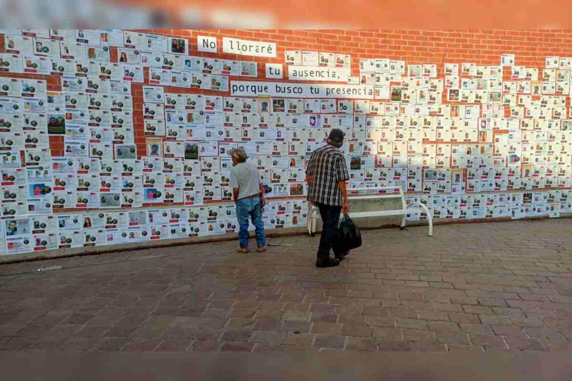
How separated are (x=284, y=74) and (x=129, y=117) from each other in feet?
8.39

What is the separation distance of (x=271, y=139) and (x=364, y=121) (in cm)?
174

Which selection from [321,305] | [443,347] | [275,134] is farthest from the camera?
[275,134]

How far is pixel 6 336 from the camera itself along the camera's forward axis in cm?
372

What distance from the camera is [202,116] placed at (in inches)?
265

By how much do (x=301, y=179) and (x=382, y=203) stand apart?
1.64m

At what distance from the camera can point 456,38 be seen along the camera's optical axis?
25.8ft

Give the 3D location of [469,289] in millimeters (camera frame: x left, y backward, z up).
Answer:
(-2009, -4680, -1084)

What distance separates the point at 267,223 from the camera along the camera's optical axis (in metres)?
7.35

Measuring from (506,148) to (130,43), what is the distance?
23.0 ft

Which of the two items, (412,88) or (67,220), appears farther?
(412,88)

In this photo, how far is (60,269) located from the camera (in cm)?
569

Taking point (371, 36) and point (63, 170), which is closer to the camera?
point (63, 170)

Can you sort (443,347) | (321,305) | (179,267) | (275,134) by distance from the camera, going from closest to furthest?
(443,347)
(321,305)
(179,267)
(275,134)

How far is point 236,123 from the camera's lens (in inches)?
273

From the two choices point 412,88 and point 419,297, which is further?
point 412,88

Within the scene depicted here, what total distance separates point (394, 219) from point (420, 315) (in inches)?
165

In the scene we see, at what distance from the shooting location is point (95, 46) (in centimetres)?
600

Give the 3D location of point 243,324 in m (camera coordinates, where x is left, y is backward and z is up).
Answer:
(0.39, -3.88, -1.21)

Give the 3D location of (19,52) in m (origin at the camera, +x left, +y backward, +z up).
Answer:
(3.49, -5.61, 1.82)

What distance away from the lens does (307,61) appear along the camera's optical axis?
7.20 meters

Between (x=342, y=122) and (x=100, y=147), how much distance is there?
155 inches

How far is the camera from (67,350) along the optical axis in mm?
3467
